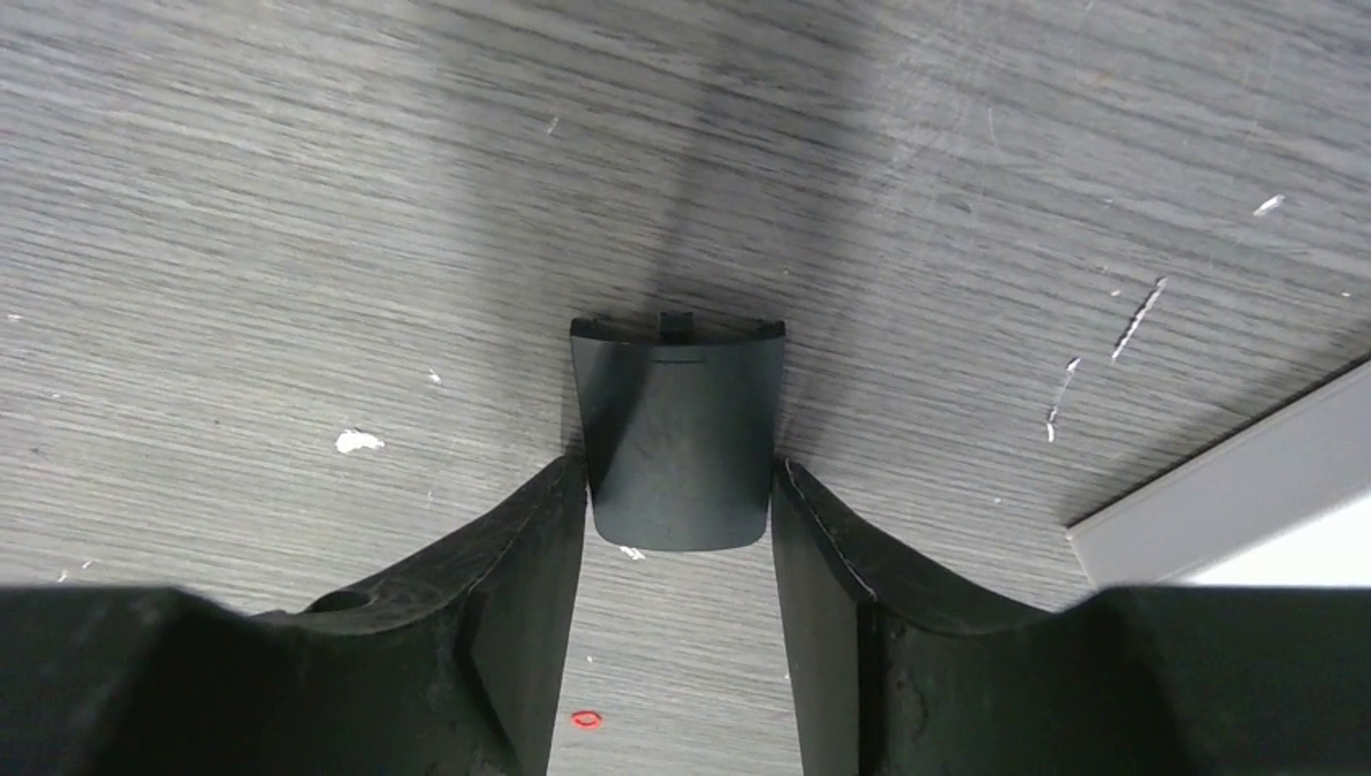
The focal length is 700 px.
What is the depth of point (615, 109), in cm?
10.4
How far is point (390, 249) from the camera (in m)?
0.119
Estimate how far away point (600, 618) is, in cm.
18.5
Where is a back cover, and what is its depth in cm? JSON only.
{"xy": [678, 429], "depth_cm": 13.0}
